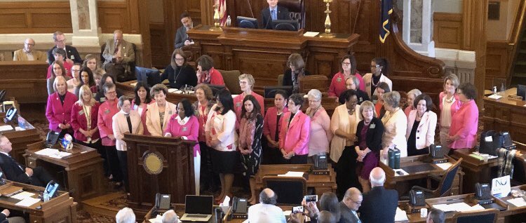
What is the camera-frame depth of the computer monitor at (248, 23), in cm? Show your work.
Opposite edges: (236, 20), (258, 22)
Real size parallel to the image plane ≈ 33.5 cm
Apparent size = √((258 - 236)² + (22 - 20)²) = 22 px
Focal length ≈ 810 px
Depth = focal length × real size / apparent size = 810 × 33.5 / 22 = 1233.4 cm
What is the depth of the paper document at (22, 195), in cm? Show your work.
Opposite edges: (10, 197), (35, 193)
Real size parallel to the image plane ≈ 27.7 cm
Apparent size = √((35 - 10)² + (197 - 193)²) = 25 px
Depth = focal length × real size / apparent size = 810 × 27.7 / 25 = 897.5 cm
